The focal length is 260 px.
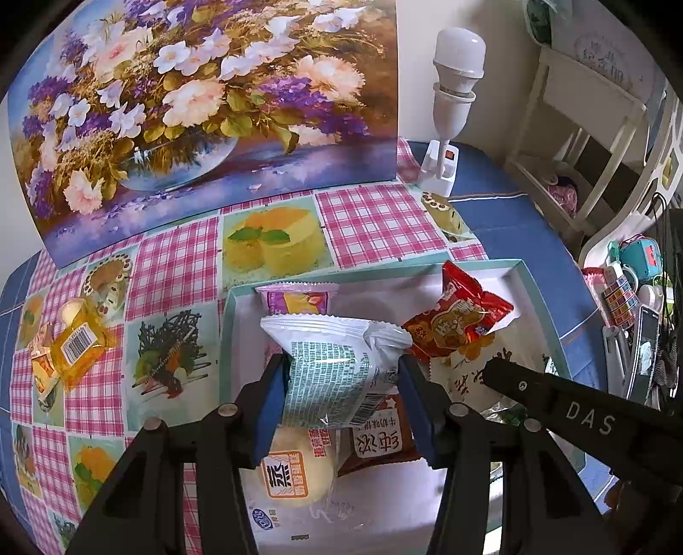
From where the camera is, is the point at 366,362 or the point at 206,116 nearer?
the point at 366,362

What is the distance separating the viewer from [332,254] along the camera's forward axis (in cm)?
26.0

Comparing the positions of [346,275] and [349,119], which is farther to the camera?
[349,119]

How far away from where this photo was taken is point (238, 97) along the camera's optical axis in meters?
0.21

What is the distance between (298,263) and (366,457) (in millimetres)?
183

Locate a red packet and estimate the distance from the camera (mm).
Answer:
(459, 320), 178 mm

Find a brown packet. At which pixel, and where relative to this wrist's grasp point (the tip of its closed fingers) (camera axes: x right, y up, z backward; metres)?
(380,440), offset (0.026, -0.060, -0.018)

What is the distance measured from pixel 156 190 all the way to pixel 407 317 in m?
0.33

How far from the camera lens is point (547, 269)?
259 mm

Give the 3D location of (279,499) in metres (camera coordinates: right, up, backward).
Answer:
(-0.035, -0.117, -0.112)

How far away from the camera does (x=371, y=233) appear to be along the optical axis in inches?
10.85

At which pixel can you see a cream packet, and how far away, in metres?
[465, 376], 0.152 metres

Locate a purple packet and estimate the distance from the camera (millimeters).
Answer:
[296,299], 190 millimeters

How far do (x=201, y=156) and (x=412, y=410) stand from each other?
1.044 feet

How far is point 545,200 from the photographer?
347 mm

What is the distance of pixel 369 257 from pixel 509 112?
45.1 cm

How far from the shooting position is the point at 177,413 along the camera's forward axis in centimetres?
17.4

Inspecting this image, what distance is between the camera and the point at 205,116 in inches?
8.39

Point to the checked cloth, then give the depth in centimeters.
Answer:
(375, 222), 28.5 centimeters

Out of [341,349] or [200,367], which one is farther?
[200,367]

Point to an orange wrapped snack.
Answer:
(76,342)

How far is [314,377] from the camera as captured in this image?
0.336 feet

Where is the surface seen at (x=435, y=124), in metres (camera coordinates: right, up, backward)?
(0.085, 0.150, -0.187)
